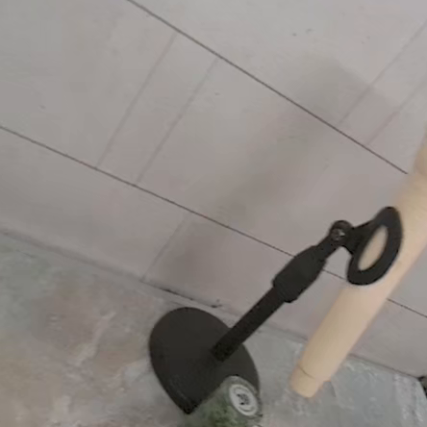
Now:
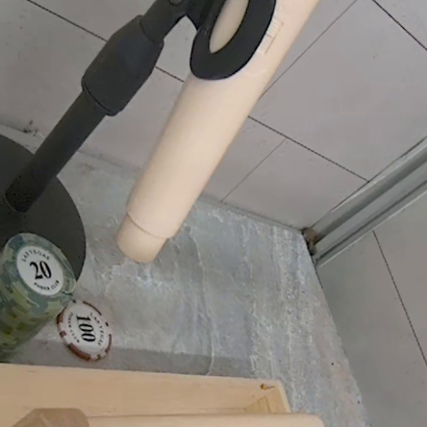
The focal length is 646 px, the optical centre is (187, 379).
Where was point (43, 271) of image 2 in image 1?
[245, 400]
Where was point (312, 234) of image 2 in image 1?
out of view
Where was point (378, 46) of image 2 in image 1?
out of view
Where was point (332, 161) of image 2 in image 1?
out of view
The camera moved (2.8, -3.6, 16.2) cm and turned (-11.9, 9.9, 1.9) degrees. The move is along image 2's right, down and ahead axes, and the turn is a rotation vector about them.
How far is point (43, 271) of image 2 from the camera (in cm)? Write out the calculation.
In image 1: (245, 400)
Lens distortion: small, but non-square pixels can throw off triangulation
Depth by eye ≈ 31.0 cm
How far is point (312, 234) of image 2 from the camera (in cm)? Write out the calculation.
In image 1: out of view, so can't triangulate
Depth by eye ≈ 69.0 cm
